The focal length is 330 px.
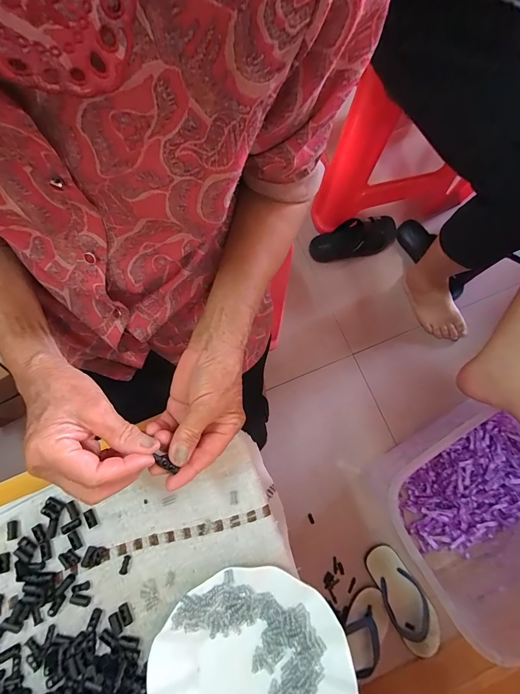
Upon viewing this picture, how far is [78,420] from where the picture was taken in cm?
26.6

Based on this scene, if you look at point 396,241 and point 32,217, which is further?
point 396,241

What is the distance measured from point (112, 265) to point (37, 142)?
0.121 m

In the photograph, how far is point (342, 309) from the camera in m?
0.927

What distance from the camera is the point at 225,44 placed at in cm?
17.7

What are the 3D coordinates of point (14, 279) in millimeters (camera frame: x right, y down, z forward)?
(-244, -67, 333)

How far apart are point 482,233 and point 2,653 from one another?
86.0 centimetres

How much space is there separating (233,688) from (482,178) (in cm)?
75.8

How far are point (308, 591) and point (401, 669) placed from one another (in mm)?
677

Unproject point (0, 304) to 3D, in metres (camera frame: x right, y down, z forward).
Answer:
(-0.242, -0.040, 0.312)

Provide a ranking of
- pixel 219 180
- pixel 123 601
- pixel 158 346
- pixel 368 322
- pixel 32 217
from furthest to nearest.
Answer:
pixel 368 322
pixel 158 346
pixel 123 601
pixel 32 217
pixel 219 180

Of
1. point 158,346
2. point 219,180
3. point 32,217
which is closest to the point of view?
point 219,180

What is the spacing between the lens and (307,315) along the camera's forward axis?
3.001 ft

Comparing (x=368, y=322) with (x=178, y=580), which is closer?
(x=178, y=580)

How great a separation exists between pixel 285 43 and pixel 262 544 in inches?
15.97

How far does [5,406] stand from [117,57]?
921 millimetres

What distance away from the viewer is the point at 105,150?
22.4 centimetres

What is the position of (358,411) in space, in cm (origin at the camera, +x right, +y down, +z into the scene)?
(25.8, 16.8, 87.8)

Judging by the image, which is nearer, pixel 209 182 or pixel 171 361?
pixel 209 182

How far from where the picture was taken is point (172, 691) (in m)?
0.313

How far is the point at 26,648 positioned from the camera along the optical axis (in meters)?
0.328

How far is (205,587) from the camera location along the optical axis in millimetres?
324

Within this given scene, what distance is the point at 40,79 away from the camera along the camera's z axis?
164 mm
